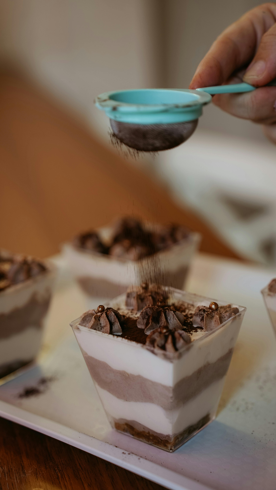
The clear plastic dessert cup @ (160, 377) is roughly 5.9 cm across.
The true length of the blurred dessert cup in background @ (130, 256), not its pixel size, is 8.7 cm.
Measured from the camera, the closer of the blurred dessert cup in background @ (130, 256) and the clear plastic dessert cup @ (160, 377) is the clear plastic dessert cup.
